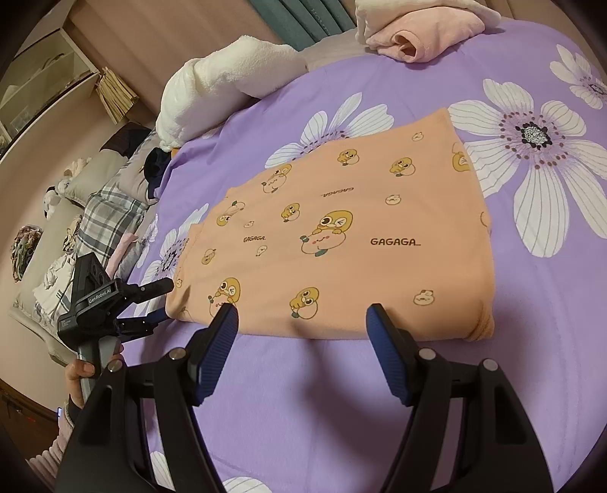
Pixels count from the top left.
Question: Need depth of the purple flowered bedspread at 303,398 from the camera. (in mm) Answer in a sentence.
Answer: The depth of the purple flowered bedspread at 303,398 is 135mm.

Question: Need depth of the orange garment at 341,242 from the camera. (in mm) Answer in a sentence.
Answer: The depth of the orange garment at 341,242 is 176mm.

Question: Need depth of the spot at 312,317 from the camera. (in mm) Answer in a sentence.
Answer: The depth of the spot at 312,317 is 146mm.

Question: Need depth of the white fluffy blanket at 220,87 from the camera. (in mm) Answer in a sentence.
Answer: The depth of the white fluffy blanket at 220,87 is 394mm.

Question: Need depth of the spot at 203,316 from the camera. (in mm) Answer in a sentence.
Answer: The depth of the spot at 203,316 is 222mm.

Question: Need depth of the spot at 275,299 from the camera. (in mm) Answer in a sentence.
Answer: The depth of the spot at 275,299 is 176mm.

